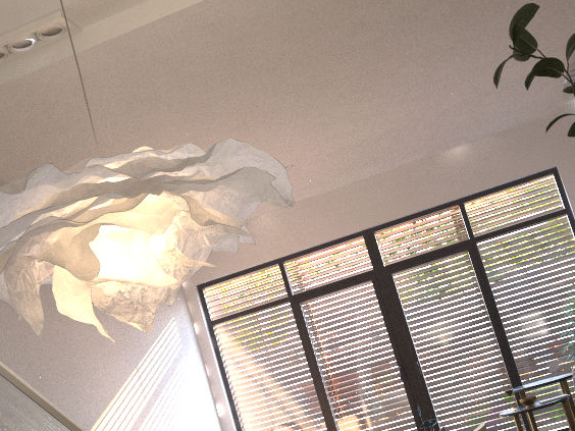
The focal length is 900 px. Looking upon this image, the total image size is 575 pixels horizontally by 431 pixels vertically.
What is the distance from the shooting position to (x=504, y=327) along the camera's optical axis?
10595mm

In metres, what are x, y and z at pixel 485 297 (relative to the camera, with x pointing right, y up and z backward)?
(2.31, -0.96, -10.62)

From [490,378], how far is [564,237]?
1824mm

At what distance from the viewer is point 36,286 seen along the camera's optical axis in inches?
104

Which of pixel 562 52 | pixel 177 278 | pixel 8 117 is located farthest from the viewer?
pixel 562 52

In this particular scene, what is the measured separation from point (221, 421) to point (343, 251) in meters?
2.59

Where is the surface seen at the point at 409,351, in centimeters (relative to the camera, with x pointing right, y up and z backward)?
(145, -161, -1073)

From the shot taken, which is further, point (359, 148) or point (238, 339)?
point (238, 339)

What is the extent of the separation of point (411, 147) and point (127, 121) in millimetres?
4128

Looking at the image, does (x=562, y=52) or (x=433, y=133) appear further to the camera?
(x=433, y=133)

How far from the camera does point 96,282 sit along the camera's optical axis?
251 centimetres

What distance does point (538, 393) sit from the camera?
34.1 ft

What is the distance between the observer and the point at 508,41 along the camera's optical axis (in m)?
7.43

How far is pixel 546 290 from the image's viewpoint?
10.5 m

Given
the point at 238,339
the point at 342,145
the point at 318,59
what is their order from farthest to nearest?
the point at 238,339, the point at 342,145, the point at 318,59

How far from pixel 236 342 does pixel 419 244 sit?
258 centimetres

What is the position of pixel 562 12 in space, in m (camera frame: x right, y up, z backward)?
(2.08, 1.53, -7.16)

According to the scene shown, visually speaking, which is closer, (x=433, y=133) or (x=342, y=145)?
(x=342, y=145)

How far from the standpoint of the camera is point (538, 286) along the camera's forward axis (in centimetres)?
1057

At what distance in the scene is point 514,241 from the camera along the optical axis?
35.1 ft

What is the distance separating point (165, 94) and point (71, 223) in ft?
13.3

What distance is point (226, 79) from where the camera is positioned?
639 cm

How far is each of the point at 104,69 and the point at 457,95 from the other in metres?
3.93
